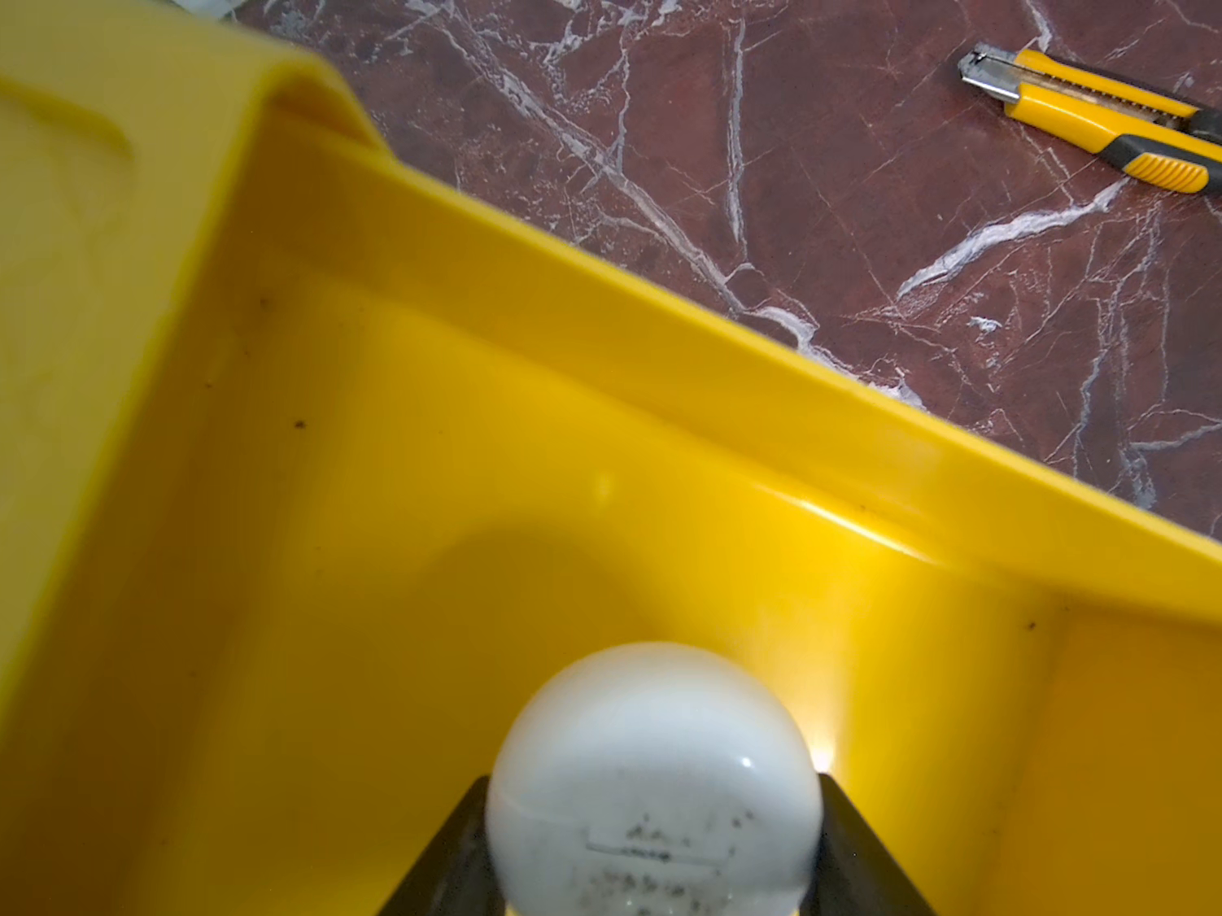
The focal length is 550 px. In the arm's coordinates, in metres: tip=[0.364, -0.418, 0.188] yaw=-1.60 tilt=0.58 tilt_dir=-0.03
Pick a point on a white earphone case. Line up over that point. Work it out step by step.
White earphone case: at (652, 812)
Going straight down, the gripper lands at: (650, 793)
Offset right in the image ≈ 0.000 m
Offset up in the image ≈ 0.007 m (measured in the arm's xy plane; from this camera angle, the point appears below the landing spot)
Image right, in the arm's axes = (cos(yaw), sin(yaw)) = (cos(-1.60), sin(-1.60)) = (-0.029, -1.000)
Image up, in the arm's axes = (-sin(yaw), cos(yaw)) = (1.000, -0.029)
Move = offset right * image right + offset up * image up = 0.000 * (-0.029, -1.000) + 0.007 * (1.000, -0.029) = (0.007, 0.000) m
New position = tip + move = (0.364, -0.418) + (0.007, 0.000) = (0.371, -0.418) m
Length of the move = sqrt(0.007^2 + 0.000^2) = 0.007 m
Lined up before the move (within 0.02 m)? 0.007 < 0.02, so yes
